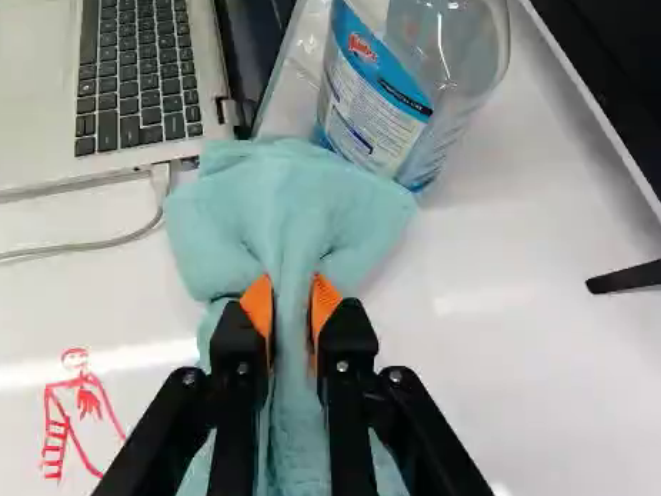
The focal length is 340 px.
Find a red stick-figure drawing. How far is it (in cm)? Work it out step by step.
Pixel: (79, 409)
Edges: (45, 413), (115, 416)
Size in pixels = sqrt((115 - 45)^2 + (416 - 413)^2) = 70 px
True size: about 4.4 cm
Distance = focal length * true size / size in pixels = 340 * 4.4 / 70 = 21.4 cm
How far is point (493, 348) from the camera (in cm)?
22.3
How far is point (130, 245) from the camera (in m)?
0.252
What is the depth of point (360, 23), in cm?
17.0
